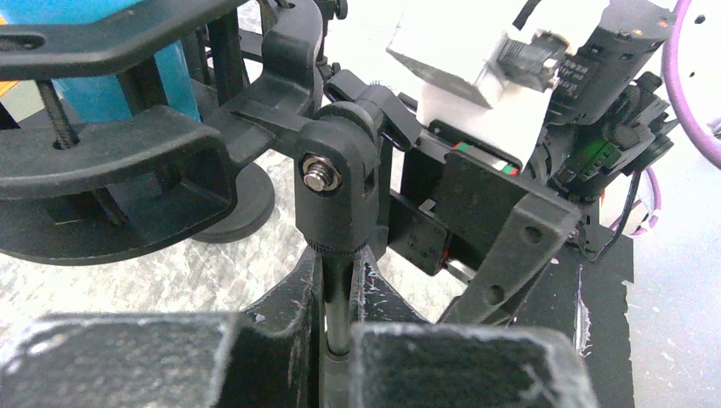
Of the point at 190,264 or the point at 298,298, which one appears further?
the point at 190,264

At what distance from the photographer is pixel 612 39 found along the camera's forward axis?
165 millimetres

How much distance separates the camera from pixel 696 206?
1.605 ft

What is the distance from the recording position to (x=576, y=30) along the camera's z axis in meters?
0.120

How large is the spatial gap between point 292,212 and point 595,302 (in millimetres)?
335

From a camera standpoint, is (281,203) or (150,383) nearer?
(150,383)

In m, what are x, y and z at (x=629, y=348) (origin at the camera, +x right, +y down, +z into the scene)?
(0.265, 0.140, 0.355)

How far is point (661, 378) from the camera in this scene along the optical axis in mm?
342

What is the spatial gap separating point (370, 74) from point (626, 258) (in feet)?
1.400

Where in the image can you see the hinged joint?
(337, 183)

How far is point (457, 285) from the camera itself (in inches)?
14.84

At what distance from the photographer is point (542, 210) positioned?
139mm

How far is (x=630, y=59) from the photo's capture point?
0.172 metres

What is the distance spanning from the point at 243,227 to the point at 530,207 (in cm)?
29.5

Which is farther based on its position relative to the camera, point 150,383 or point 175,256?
point 175,256

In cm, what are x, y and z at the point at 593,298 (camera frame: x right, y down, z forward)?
(24.7, 9.7, 38.3)

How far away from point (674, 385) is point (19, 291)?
1.967ft

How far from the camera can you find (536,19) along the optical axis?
118 mm
